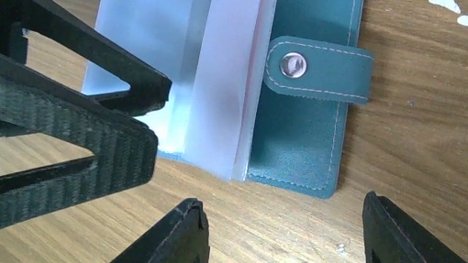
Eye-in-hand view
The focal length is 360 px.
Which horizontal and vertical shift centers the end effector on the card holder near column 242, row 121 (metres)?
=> left: 0.016, up: 0.005
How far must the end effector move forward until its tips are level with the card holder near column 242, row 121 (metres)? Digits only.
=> 0.043
